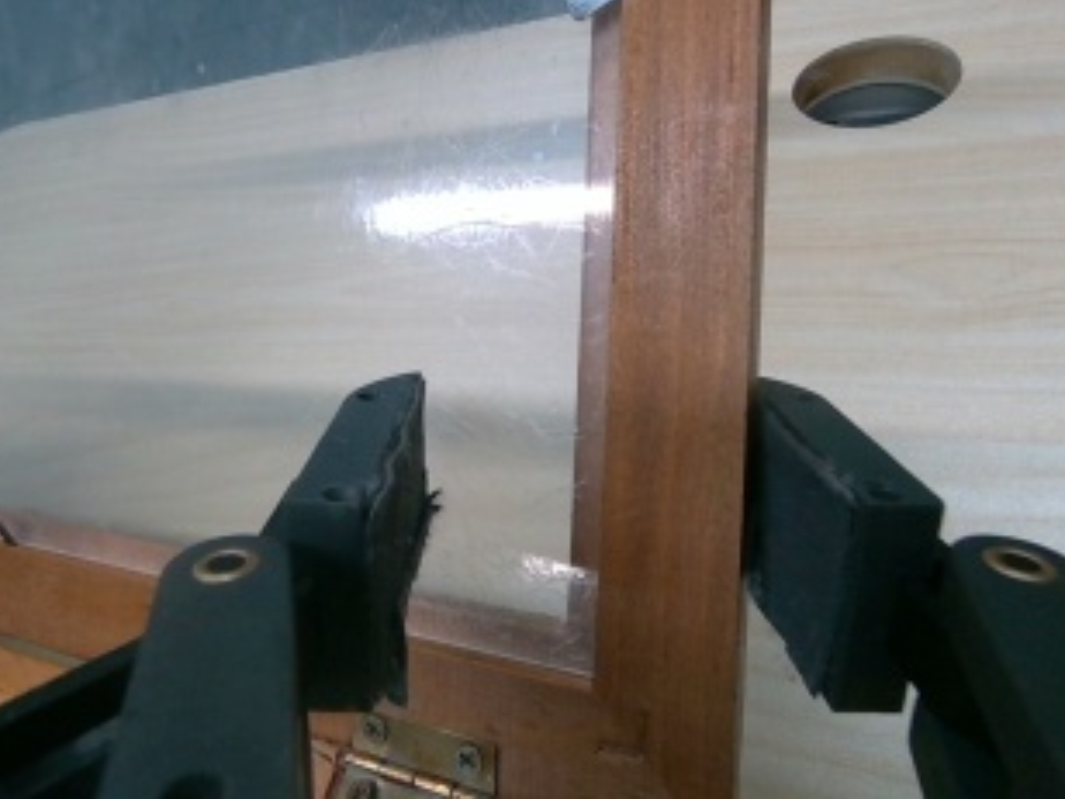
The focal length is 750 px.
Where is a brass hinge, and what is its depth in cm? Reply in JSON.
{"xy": [406, 762], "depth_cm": 8.8}
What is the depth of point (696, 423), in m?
0.089
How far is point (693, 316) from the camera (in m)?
0.090
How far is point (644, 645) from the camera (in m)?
0.086
